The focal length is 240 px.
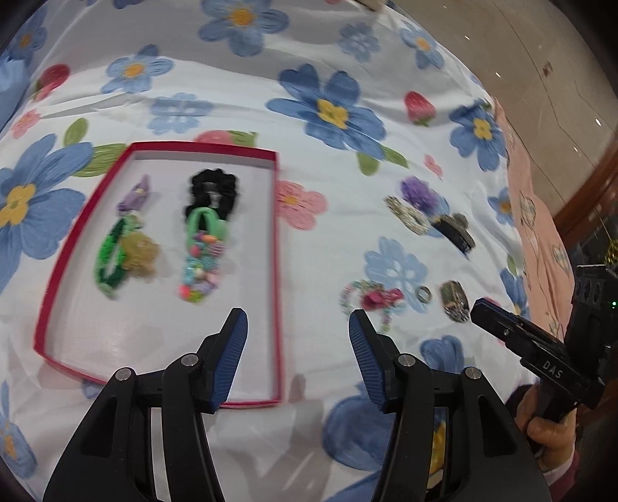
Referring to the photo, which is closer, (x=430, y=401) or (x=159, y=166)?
(x=430, y=401)

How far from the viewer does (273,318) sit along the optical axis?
0.197 metres

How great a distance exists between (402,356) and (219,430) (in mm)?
121

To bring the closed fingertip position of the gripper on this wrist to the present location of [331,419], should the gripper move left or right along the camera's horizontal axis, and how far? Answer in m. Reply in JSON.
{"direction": "right", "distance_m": 0.023}

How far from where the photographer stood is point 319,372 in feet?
0.597

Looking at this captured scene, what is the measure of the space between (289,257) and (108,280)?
0.595 ft

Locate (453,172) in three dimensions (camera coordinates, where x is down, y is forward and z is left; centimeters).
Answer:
(-24.1, 56.2, -45.6)

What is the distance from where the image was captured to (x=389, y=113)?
51.2 centimetres

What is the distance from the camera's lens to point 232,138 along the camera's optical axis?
1.028 ft

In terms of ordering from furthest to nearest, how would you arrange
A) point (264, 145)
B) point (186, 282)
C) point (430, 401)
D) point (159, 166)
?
point (264, 145) > point (159, 166) > point (186, 282) > point (430, 401)

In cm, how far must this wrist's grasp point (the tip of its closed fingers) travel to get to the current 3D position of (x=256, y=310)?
8.0

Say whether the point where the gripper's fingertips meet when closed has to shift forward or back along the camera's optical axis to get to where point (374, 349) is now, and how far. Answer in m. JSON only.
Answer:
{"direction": "back", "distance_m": 0.048}

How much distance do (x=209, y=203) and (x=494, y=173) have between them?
79.7 centimetres

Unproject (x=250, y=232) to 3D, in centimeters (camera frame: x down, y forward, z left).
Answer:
(-2.2, 24.6, 5.0)

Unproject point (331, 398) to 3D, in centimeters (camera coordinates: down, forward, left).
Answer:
(10.6, 15.1, -2.5)

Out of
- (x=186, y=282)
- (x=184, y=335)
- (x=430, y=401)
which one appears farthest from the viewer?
(x=186, y=282)

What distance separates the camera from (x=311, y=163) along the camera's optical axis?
33.9 centimetres

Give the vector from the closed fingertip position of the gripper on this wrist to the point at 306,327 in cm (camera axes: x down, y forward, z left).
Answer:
(3.1, 7.5, -0.7)

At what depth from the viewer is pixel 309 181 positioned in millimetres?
319

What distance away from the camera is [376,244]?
0.298 meters

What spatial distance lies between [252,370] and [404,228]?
11.50 inches

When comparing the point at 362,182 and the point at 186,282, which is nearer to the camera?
the point at 186,282

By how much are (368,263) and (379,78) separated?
501mm

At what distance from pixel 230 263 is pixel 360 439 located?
19.7 centimetres

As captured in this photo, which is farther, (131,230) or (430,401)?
(131,230)

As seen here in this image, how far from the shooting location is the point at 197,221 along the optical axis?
213 millimetres

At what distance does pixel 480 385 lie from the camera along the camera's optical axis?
0.054m
